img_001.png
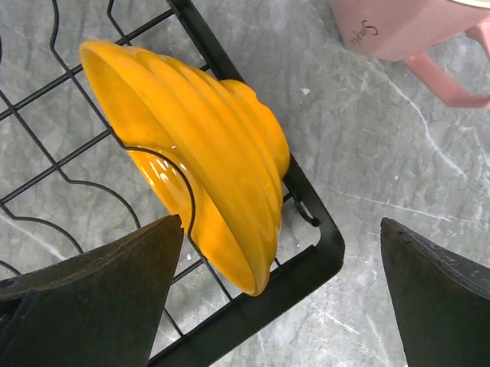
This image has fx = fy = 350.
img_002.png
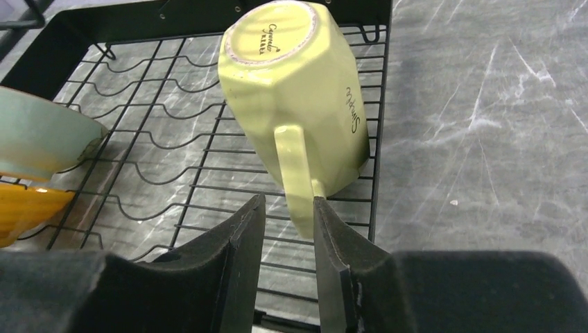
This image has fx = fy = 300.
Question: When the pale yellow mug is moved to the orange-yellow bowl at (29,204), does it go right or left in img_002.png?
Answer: left

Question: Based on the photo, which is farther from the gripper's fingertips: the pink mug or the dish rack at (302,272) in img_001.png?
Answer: pink mug

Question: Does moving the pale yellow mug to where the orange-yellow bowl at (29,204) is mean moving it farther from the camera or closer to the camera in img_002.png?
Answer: farther

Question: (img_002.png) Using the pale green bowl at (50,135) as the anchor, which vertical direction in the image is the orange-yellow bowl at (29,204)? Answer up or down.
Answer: down

